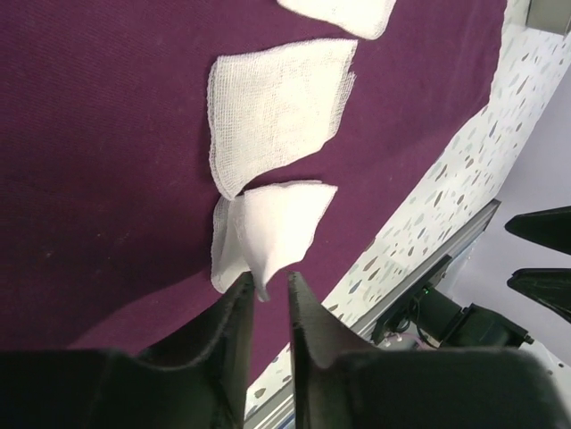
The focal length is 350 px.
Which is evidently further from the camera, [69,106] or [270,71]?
[270,71]

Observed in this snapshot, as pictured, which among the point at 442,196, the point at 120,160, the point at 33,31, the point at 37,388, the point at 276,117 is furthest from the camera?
the point at 442,196

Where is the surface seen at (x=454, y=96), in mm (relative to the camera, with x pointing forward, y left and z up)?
(251, -119, 87)

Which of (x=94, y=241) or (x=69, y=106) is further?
(x=94, y=241)

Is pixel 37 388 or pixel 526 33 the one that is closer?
pixel 37 388

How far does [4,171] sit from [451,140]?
0.300 metres

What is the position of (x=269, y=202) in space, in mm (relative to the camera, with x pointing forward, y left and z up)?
(150, 9, 6)

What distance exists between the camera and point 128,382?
0.034 m

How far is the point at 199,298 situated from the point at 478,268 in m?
0.766

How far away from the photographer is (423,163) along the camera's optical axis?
0.915 feet

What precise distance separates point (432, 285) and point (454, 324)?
6.6 cm

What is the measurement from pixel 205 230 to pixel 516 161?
2.178ft

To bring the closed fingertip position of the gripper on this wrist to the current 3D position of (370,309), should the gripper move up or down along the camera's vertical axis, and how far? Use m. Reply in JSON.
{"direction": "down", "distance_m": 0.089}

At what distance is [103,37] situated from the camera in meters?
0.082

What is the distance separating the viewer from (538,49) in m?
0.347

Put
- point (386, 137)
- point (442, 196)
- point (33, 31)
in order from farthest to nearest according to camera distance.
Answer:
1. point (442, 196)
2. point (386, 137)
3. point (33, 31)

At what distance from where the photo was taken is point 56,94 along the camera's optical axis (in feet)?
0.267

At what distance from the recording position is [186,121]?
4.33 inches

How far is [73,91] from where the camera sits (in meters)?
0.084

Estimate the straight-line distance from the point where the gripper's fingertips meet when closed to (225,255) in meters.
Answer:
0.022

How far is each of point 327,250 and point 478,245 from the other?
2.100ft

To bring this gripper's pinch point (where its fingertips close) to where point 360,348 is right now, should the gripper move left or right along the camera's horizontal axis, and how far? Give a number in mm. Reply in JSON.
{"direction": "right", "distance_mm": 22}

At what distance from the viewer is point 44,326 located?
112 mm

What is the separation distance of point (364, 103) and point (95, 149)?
0.419ft

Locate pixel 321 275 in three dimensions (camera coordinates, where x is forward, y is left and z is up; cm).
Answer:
(25.2, -2.2, -4.2)

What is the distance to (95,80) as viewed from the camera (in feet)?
0.281

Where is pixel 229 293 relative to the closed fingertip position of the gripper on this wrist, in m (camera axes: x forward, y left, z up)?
(-0.033, 0.012, -0.001)
